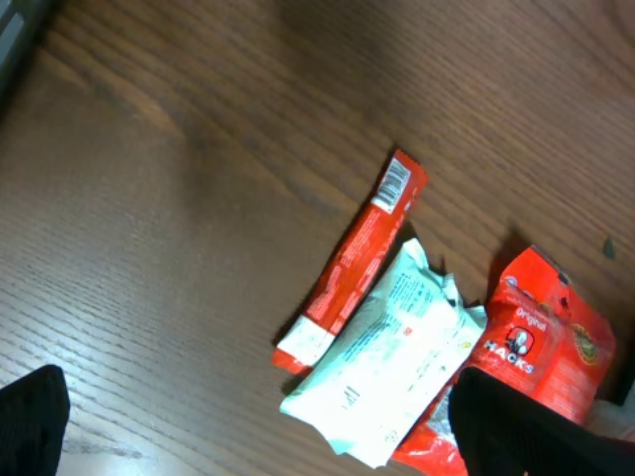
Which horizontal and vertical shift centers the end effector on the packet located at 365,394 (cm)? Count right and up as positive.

(6.7, -12.7)

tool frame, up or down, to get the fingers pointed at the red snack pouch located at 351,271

down

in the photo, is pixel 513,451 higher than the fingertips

no

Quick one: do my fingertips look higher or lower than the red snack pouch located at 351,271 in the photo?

lower

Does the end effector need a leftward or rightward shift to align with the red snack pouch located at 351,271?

right

